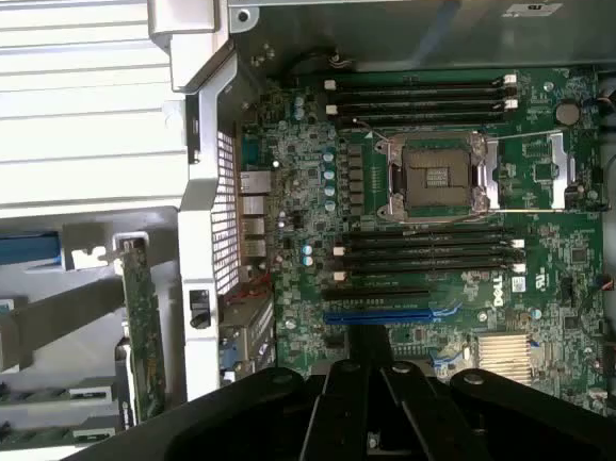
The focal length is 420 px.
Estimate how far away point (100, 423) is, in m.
0.363
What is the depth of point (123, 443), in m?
0.075
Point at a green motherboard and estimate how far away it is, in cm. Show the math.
Position in the image: (477, 279)
Edges: (266, 242), (602, 240)
Size in the image = √((602 - 266)² + (242 - 240)²) = 336 px
Physical size ≈ 28.8 cm
Distance = focal length × physical size / size in the image = 420 × 28.8 / 336 = 36.0 cm
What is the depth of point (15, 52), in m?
0.380
